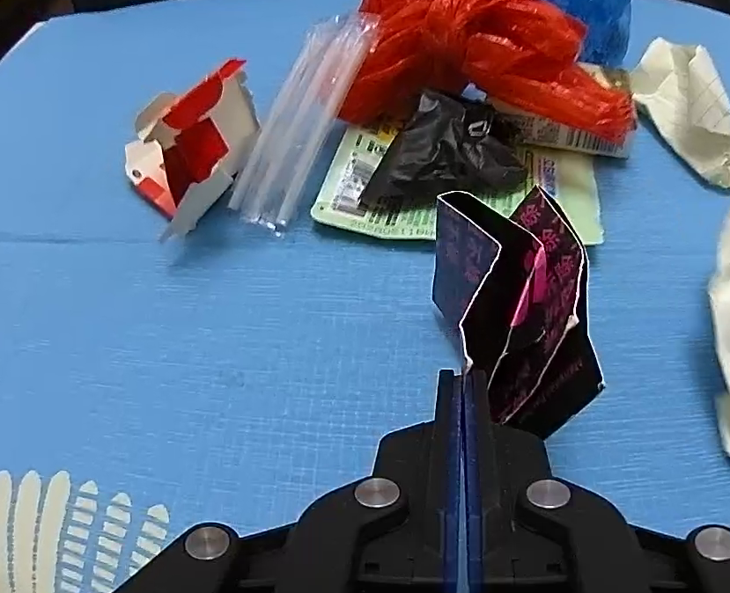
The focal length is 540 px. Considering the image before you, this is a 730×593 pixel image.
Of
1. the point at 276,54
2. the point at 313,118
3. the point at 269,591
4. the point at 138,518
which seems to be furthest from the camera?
the point at 276,54

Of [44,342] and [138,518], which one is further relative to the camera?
[44,342]

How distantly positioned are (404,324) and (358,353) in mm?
20

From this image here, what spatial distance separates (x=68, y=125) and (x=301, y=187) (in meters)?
0.195

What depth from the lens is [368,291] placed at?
0.204m

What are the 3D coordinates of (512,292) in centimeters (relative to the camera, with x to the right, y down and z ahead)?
(3.8, -0.1, 13.6)

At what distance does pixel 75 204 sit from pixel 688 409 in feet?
0.952

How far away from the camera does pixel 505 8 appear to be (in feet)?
0.644

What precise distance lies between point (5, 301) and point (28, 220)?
5.4cm

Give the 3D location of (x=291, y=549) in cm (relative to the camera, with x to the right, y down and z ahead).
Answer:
(-1.2, 3.6, 7.1)

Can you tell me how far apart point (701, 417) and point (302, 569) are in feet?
0.495

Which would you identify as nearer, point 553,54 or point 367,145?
point 553,54

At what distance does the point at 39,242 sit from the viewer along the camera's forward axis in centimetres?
23.9

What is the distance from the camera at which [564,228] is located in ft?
0.450

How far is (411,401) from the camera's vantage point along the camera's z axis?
0.574ft

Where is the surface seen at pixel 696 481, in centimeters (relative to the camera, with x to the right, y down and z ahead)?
(10.3, 6.3, 14.3)

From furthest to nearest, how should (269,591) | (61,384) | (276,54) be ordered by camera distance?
(276,54)
(61,384)
(269,591)

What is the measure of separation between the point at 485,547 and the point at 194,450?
0.124 m

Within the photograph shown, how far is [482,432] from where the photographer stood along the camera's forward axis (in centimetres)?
9.6

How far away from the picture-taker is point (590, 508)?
2.86 inches

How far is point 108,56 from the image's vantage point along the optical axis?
35.4 cm

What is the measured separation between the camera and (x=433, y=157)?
0.700 ft

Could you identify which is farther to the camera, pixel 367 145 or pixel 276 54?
pixel 276 54
